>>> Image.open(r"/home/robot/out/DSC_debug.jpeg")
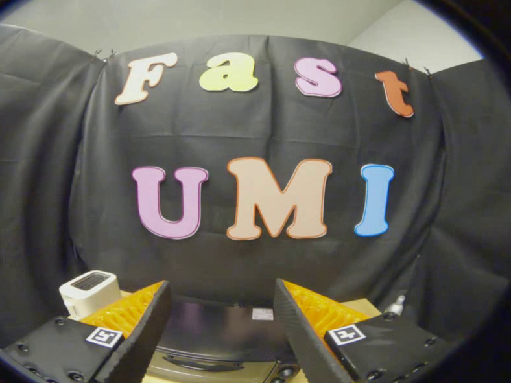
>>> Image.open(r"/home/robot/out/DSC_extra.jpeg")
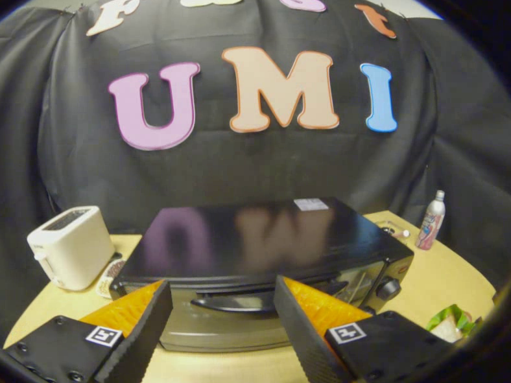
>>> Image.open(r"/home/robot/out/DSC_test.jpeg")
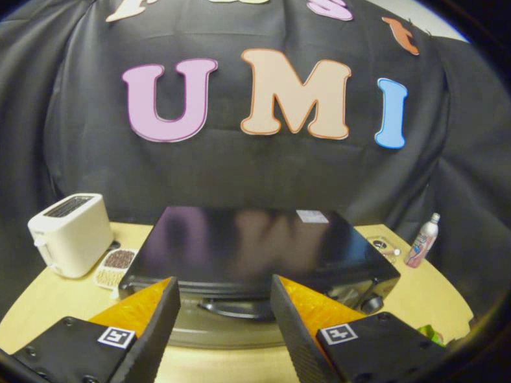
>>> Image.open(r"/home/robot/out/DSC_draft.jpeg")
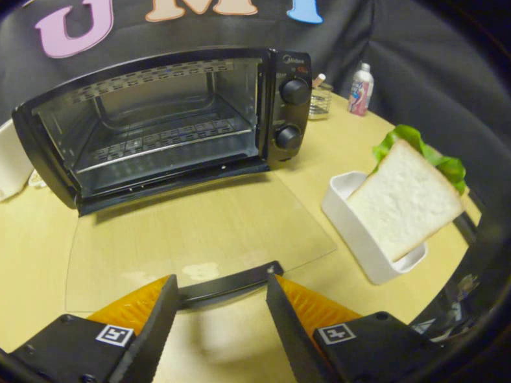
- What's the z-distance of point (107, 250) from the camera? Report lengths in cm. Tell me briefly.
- From the lens, point (107, 250) is about 20.2 cm away.
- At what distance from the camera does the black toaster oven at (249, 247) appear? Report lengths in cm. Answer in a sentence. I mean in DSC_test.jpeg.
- Looking through the camera, the black toaster oven at (249, 247) is about 25.4 cm away.
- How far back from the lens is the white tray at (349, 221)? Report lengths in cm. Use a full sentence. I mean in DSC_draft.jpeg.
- The camera's distance to the white tray at (349, 221) comes out to 21.8 cm.
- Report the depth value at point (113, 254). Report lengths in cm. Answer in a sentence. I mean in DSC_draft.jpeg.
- From where the picture was taken, point (113, 254) is about 20.0 cm away.
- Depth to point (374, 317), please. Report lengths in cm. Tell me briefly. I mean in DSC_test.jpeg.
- Point (374, 317) has a depth from the camera of 7.0 cm.
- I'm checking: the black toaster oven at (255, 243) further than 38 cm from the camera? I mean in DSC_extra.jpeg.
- no
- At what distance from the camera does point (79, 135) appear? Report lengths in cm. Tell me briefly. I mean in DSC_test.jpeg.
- The range from the camera to point (79, 135) is 54.7 cm.
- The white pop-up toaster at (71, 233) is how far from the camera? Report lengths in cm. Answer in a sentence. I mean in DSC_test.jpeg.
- From where the picture was taken, the white pop-up toaster at (71, 233) is about 30.9 cm away.
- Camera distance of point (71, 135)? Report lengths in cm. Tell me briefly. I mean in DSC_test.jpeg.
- The photo places point (71, 135) at a depth of 54.0 cm.
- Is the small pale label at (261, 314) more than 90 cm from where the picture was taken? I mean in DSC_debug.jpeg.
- no
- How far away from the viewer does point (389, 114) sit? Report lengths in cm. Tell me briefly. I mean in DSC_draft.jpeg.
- Point (389, 114) appears at a camera distance of 84.6 cm.
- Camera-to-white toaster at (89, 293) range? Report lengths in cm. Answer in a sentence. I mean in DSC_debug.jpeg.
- The depth at the white toaster at (89, 293) is 40.6 cm.
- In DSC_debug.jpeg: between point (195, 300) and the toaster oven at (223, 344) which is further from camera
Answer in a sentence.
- Of point (195, 300) and the toaster oven at (223, 344), the more remote from the camera is point (195, 300).
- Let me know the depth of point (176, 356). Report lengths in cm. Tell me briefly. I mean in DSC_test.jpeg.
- The camera is separated from point (176, 356) by 20.6 cm.
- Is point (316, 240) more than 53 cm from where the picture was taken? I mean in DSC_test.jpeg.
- no
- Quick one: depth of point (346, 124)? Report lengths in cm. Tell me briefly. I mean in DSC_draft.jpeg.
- The z-distance from the camera to point (346, 124) is 46.4 cm.
